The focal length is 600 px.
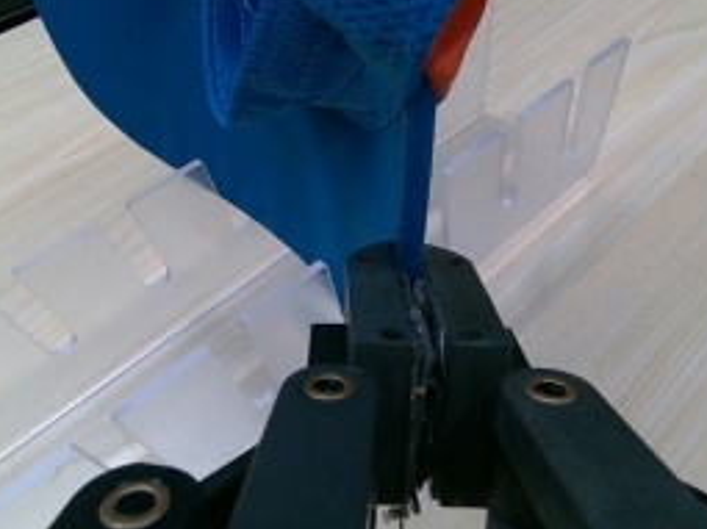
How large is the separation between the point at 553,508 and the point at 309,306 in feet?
0.393

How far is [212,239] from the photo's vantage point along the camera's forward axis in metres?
0.224

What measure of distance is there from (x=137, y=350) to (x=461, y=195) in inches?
5.25

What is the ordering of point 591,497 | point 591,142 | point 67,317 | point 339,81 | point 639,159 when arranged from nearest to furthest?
point 591,497, point 339,81, point 67,317, point 591,142, point 639,159

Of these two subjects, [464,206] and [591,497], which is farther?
[464,206]

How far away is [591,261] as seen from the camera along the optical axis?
243 millimetres

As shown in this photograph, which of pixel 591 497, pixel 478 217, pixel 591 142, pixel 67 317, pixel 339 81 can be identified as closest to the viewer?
pixel 591 497

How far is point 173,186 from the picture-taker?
199mm

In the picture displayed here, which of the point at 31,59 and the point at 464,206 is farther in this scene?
the point at 31,59

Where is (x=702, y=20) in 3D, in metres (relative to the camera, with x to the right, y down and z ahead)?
(0.203, -0.142, 0.347)

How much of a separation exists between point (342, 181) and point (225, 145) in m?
0.056

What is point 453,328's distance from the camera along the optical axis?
8.4 cm

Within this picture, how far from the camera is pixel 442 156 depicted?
0.288 m

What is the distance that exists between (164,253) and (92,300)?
0.093ft

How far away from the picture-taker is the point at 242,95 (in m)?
0.107

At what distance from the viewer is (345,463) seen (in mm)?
60

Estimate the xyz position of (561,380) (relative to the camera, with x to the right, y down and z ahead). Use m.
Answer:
(0.026, 0.015, 0.075)

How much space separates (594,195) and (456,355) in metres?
0.212

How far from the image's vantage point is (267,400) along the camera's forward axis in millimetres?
188

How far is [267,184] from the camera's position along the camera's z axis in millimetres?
185

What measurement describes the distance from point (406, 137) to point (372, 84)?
1.0 cm

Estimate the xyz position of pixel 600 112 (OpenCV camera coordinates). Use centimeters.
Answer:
(9.9, -6.1, 24.1)
